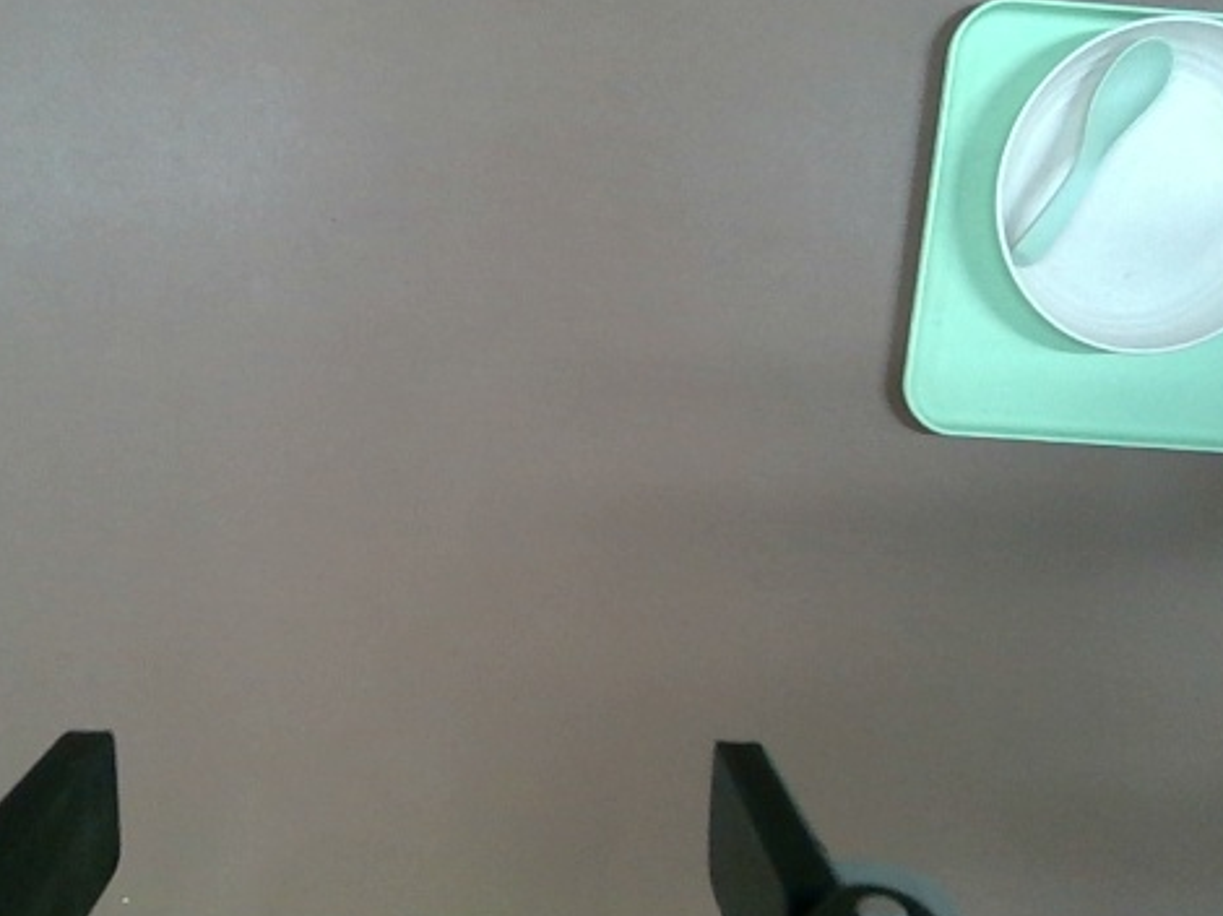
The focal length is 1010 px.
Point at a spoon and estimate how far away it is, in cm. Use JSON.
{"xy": [1133, 81], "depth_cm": 59.2}
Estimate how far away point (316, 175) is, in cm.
61.3
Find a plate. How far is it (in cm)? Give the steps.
Location: (1180, 243)
Edges: (1150, 22), (1150, 352)
Apparent size = 352 - 22 = 330 px
True size ≈ 19.4 cm
Depth = focal length · true size / apparent size = 1010 · 19.4 / 330 = 59.4 cm
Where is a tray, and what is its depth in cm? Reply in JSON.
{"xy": [987, 368], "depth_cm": 63.7}
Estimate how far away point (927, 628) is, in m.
0.669
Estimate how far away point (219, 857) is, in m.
0.683
